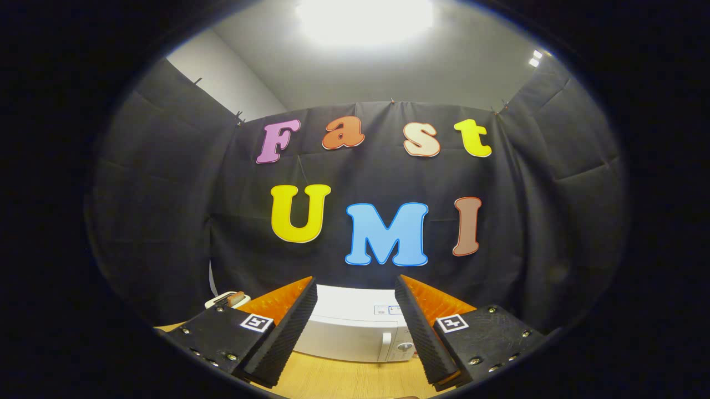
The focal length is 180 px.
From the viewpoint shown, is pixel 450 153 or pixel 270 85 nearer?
pixel 450 153

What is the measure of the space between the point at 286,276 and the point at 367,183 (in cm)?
62.2

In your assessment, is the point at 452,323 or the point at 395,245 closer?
the point at 452,323

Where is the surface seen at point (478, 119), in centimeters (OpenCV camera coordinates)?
(69.7, -58.8, 77.2)

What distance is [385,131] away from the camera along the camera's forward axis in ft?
2.710

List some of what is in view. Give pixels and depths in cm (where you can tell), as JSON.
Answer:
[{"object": "white toaster", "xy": [219, 301]}, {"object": "wooden table", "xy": [344, 379]}, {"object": "white microwave", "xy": [355, 324], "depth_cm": 37.3}]

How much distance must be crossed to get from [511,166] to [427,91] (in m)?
1.668

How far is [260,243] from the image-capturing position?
78.0 centimetres

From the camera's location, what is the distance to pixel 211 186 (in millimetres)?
802

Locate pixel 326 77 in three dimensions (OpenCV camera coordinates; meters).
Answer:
(-0.400, -1.774, 1.599)

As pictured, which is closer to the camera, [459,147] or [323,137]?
[459,147]

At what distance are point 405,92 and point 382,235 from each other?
206.7cm

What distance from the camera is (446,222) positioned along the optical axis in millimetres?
696

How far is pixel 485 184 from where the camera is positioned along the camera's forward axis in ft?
2.300

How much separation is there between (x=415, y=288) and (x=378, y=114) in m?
0.980

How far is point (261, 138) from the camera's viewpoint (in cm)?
91.9

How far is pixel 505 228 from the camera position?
649mm

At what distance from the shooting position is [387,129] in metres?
0.826
